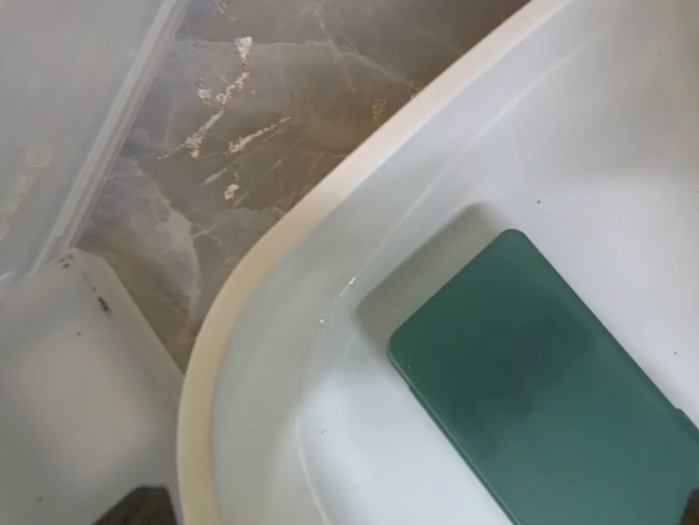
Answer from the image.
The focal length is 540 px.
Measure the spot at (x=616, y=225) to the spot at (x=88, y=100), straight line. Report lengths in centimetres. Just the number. 24.0
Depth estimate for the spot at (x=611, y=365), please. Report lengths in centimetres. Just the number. 19.4
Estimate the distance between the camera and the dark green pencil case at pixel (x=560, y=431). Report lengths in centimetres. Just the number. 19.0
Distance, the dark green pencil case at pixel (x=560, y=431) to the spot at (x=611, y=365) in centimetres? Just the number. 3.0
